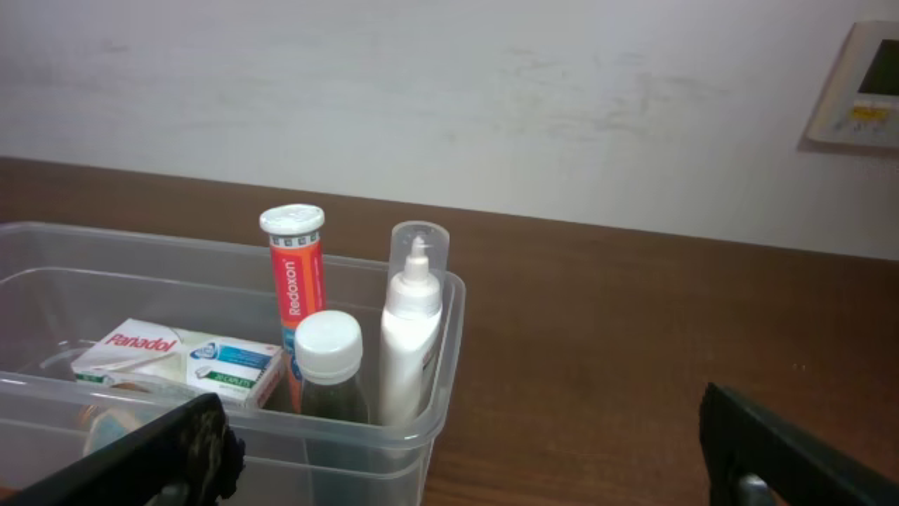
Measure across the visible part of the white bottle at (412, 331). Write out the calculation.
Actual size ~ 2.8 cm
Endpoints: (382, 328), (435, 334)
Size in pixels = sqrt((435 - 382)**2 + (334 - 328)**2) = 53 px
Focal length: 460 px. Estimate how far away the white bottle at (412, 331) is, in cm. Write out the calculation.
Depth = focal length * actual size / size in pixels = 460 * 2.8 / 53 = 24.3 cm
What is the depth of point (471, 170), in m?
0.61
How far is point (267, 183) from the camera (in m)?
0.67
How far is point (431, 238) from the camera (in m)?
0.24
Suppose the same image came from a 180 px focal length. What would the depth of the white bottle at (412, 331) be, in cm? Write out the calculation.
Depth = focal length * actual size / size in pixels = 180 * 2.8 / 53 = 9.5 cm
